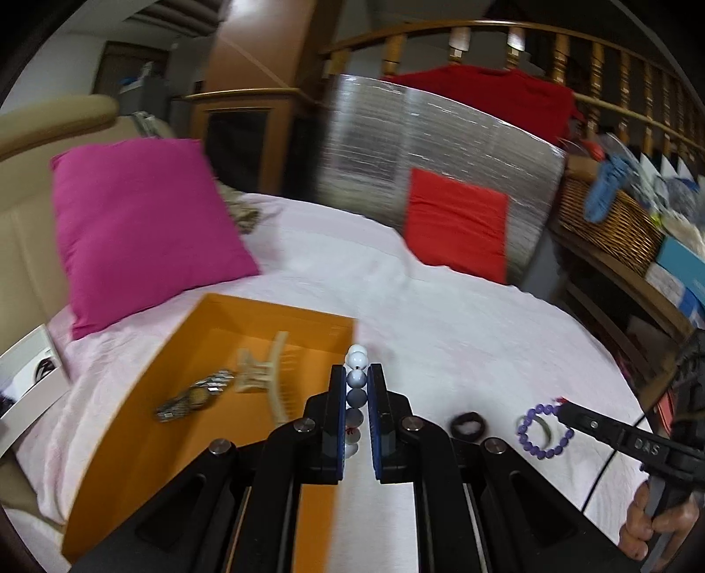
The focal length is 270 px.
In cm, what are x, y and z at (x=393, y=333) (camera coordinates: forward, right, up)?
(42.4, 6.7, -4.9)

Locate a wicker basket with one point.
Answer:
(617, 221)

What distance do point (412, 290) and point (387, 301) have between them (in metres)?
0.097

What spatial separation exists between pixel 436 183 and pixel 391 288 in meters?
0.590

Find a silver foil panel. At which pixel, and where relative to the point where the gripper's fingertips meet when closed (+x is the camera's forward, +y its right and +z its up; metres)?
(441, 146), offset (0.745, 0.345, 0.635)

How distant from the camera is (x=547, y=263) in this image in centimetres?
103.9

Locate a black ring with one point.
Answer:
(467, 426)

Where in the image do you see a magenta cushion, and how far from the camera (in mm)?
(141, 229), 319 mm

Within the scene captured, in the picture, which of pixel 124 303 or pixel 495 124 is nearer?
pixel 124 303

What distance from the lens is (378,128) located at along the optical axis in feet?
2.885

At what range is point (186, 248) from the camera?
15.40 inches

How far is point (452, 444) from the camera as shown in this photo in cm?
6.7

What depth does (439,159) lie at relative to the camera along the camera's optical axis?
906 millimetres

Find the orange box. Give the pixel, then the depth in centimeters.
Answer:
[132, 397], 17.8 centimeters

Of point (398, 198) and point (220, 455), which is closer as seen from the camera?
point (220, 455)

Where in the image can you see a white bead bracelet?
[357, 359]

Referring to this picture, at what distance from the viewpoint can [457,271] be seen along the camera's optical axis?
32.89 inches

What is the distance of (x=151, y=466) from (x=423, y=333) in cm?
42.6

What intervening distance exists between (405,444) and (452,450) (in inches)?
0.56

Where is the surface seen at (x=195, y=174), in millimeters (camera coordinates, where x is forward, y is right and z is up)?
(433, -312, 256)

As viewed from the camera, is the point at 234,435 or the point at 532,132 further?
the point at 532,132

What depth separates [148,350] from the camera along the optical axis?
0.292 metres

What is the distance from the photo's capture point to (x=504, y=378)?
1.204 feet
